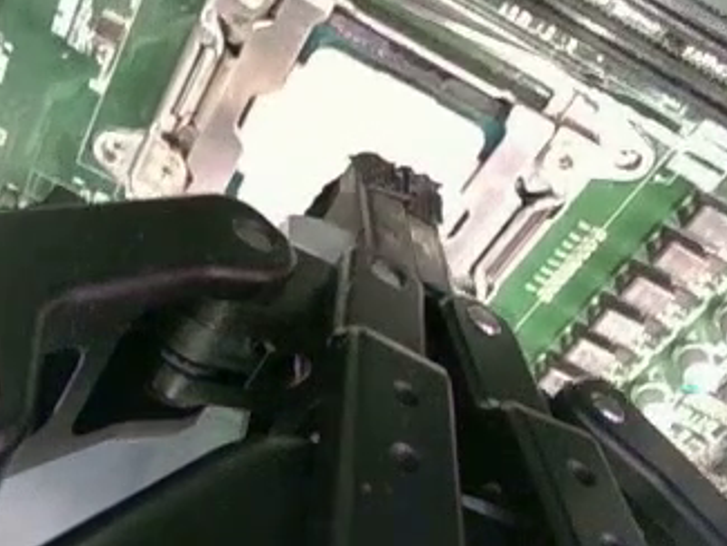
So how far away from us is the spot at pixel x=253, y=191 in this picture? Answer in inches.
Approximately 7.4 in.
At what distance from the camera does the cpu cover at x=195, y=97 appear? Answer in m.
Approximately 0.178 m.
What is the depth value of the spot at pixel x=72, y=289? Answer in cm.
Approximately 8.4 cm.
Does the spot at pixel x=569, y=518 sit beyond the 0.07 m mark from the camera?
Yes.
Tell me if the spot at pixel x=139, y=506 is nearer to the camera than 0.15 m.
Yes.
